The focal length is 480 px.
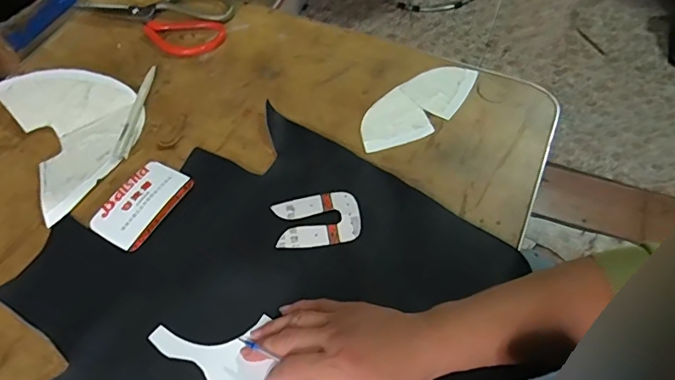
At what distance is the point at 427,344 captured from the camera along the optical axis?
346 mm

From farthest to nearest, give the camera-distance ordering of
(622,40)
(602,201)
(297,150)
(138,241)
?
(622,40), (602,201), (297,150), (138,241)

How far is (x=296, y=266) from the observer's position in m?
0.439

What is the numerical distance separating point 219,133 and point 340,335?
262 mm

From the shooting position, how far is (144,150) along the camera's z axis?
0.505m

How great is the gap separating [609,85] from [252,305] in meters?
1.156

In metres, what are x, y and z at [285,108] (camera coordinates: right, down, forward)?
(-0.058, -0.090, 0.528)

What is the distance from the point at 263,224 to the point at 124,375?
0.172 meters

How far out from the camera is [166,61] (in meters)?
0.573

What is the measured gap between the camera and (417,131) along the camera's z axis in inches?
20.07

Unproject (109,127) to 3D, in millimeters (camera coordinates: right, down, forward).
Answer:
(-249, -68, 523)

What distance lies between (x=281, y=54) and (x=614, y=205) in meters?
0.848

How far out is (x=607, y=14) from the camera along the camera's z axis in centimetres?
136.0

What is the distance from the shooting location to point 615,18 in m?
1.352

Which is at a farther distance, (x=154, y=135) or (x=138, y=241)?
(x=154, y=135)

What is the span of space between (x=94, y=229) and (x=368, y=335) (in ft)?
0.929

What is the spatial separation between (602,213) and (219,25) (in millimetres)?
893

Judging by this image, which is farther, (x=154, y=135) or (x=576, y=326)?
(x=154, y=135)

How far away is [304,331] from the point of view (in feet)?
1.221

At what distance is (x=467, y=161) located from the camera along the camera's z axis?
19.16 inches

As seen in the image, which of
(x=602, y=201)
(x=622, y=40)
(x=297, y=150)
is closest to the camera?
(x=297, y=150)

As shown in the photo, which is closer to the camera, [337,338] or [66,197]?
[337,338]

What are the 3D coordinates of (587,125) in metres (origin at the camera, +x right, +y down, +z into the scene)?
(0.602, -0.156, 1.158)
